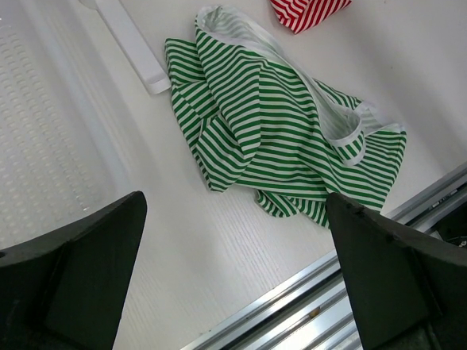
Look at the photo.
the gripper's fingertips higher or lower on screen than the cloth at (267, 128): Lower.
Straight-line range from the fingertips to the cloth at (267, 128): 23.5 cm.
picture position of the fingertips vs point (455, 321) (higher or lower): Higher.
